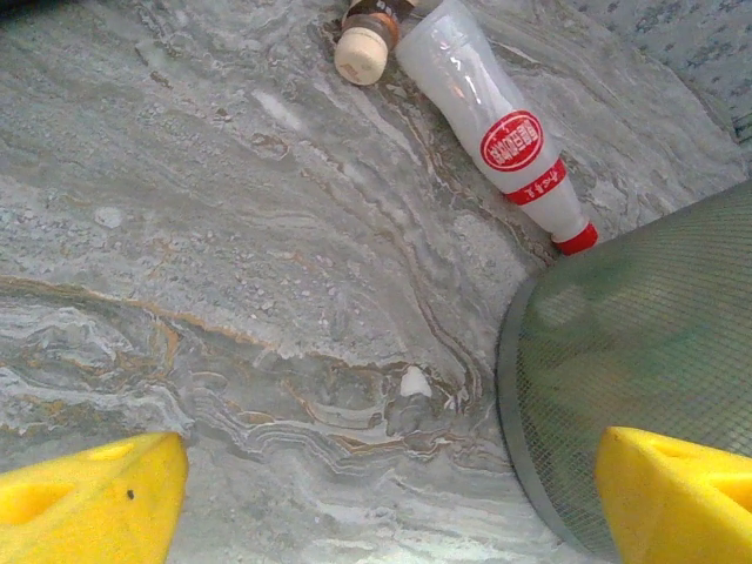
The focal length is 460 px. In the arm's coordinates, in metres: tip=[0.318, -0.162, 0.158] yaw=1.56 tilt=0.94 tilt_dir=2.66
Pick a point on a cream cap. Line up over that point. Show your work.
Cream cap: pixel (361, 52)
Where the gripper would land: (223, 456)
Gap right in the picture ≈ 0.047 m
Gap up in the picture ≈ 0.231 m
Picture right, in the arm's axes = (cos(yaw), sin(yaw)) = (cos(1.56), sin(1.56)) = (0.011, 1.000)
Picture up, in the arm's axes = (-sin(yaw), cos(yaw)) = (-1.000, 0.011)
Move = gap right × picture right + gap up × picture up = 0.047 × (0.011, 1.000) + 0.231 × (-1.000, 0.011) = (-0.230, 0.050) m
New position = tip + move = (0.318, -0.162) + (-0.230, 0.050) = (0.088, -0.112) m
Length of the move = √((-0.230)² + 0.050²) = 0.235 m
Already lined up (within 0.02 m)? 0.235 ≥ 0.02, so no
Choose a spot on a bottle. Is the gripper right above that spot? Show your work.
Bottle: pixel (444, 53)
Where the gripper would land: (223, 456)
Gap right in the picture ≈ 0.095 m
Gap up in the picture ≈ 0.239 m
Picture right, in the arm's axes = (cos(yaw), sin(yaw)) = (cos(1.56), sin(1.56)) = (0.011, 1.000)
Picture up, in the arm's axes = (-sin(yaw), cos(yaw)) = (-1.000, 0.011)
Move = gap right × picture right + gap up × picture up = 0.095 × (0.011, 1.000) + 0.239 × (-1.000, 0.011) = (-0.238, 0.098) m
New position = tip + move = (0.318, -0.162) + (-0.238, 0.098) = (0.080, -0.064) m
Length of the move = √((-0.238)² + 0.098²) = 0.257 m
Lined up (within 0.02 m)? 0.257 ≥ 0.02, so no
